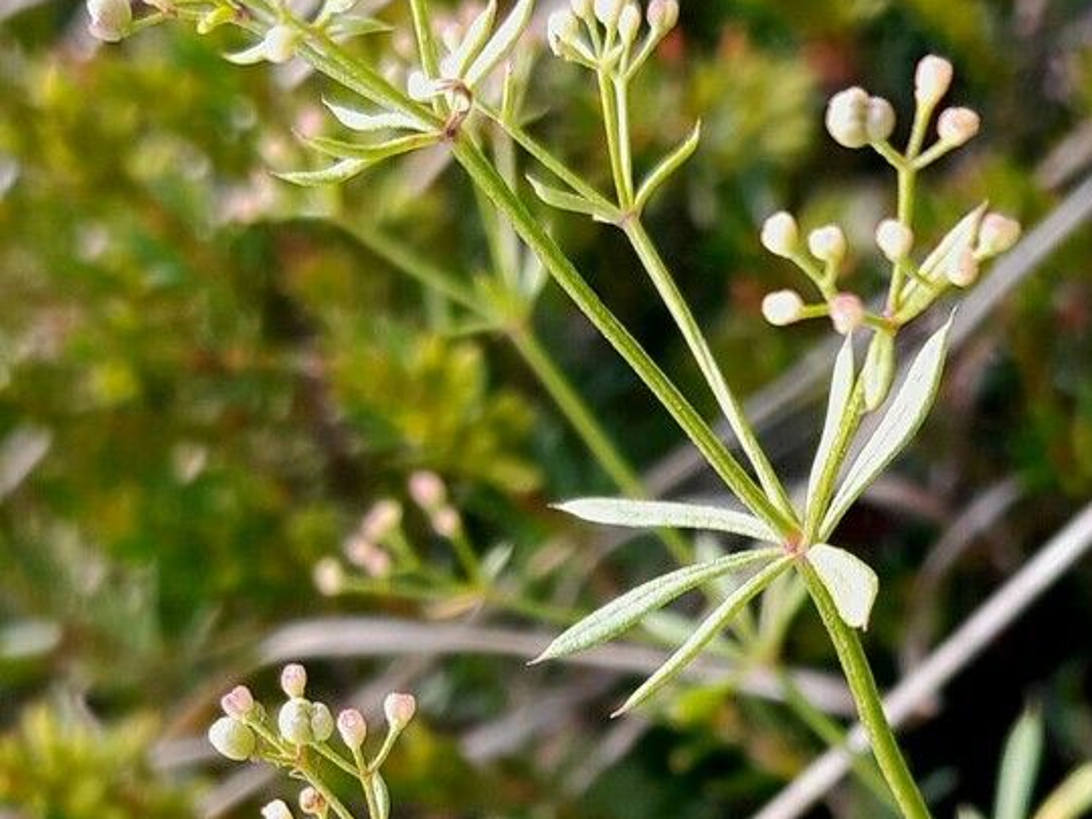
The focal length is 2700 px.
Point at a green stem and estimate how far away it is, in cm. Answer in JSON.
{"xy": [615, 332], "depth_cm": 9.1}
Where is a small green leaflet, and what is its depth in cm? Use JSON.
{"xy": [650, 601], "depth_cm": 9.5}
